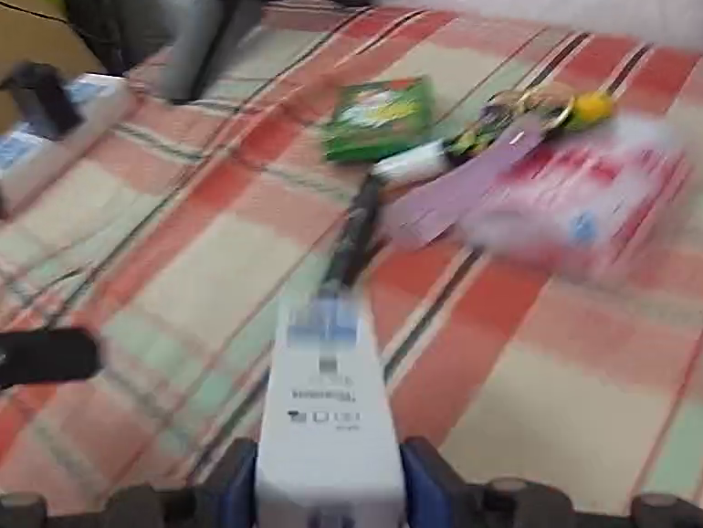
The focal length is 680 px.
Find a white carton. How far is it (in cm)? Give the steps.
Location: (328, 472)
Opposite edges: (256, 466), (402, 466)
Apparent size = 402 - 256 = 146 px
True size ≈ 2.5 cm
Depth = focal length × true size / apparent size = 680 × 2.5 / 146 = 11.6 cm
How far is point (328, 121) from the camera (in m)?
0.439
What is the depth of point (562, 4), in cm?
46.6
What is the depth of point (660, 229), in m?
0.299
